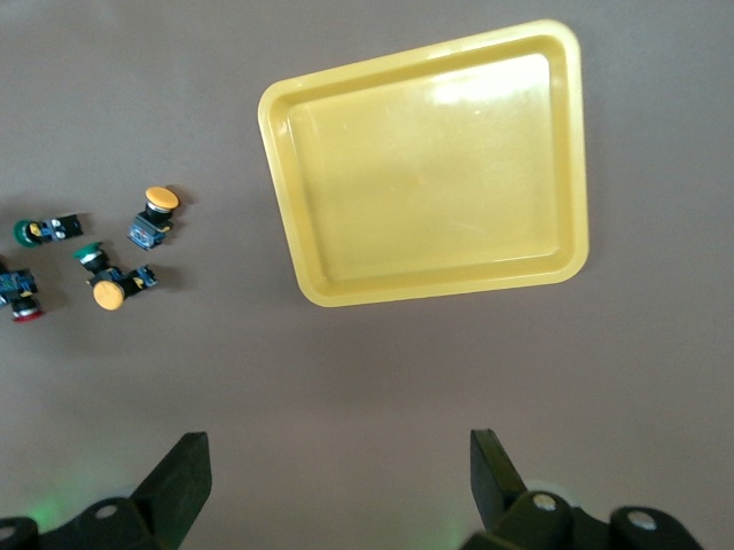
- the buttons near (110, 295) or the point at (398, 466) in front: the buttons near (110, 295)
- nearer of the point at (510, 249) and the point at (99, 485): the point at (510, 249)
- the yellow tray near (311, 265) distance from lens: 54.9 cm
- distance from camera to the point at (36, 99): 56.2 cm
